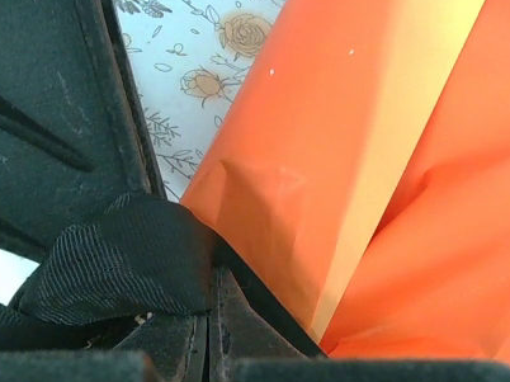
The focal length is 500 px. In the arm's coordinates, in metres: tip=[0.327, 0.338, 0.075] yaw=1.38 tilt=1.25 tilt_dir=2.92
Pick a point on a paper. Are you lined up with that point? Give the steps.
Paper: at (443, 165)
Going straight down, the gripper lands at: (211, 277)
Error right in the picture ≈ 0.081 m
Error up in the picture ≈ 0.043 m
Picture right, in the arm's axes = (cos(yaw), sin(yaw)) = (cos(1.38), sin(1.38)) = (0.190, 0.982)
Picture up, in the arm's axes = (-sin(yaw), cos(yaw)) = (-0.982, 0.190)
Move = error right × picture right + error up × picture up = 0.081 × (0.190, 0.982) + 0.043 × (-0.982, 0.190) = (-0.027, 0.088) m
Goal = tip + move = (0.327, 0.338) + (-0.027, 0.088) = (0.300, 0.426) m
Distance to move = √((-0.027)² + 0.088²) = 0.092 m
Lined up (within 0.02 m)? 0.092 ≥ 0.02, so no
